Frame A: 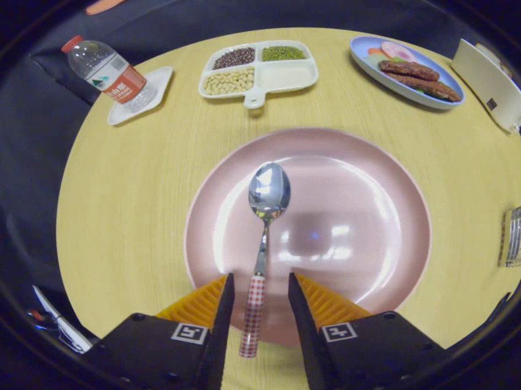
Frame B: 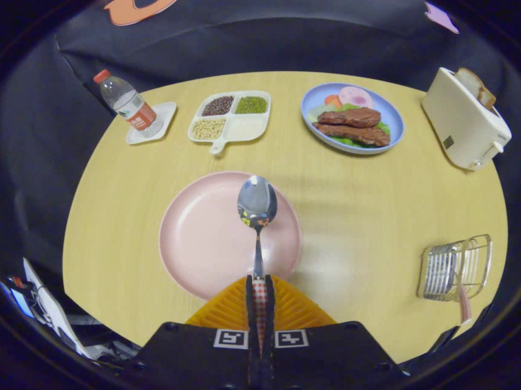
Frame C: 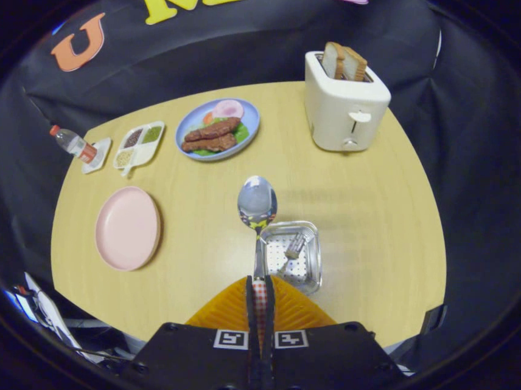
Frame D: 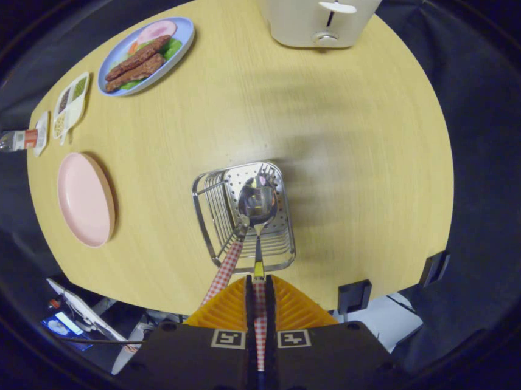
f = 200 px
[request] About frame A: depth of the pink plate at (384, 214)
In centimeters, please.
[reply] approximately 15.9 centimetres
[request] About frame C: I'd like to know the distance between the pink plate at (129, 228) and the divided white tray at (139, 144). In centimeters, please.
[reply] approximately 27.4 centimetres
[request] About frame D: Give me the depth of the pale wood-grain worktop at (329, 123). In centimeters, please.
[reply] approximately 23.1 centimetres
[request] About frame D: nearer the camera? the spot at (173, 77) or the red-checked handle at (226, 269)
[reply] the red-checked handle at (226, 269)
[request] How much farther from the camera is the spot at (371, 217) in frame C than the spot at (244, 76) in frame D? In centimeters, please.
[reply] 9.3 centimetres
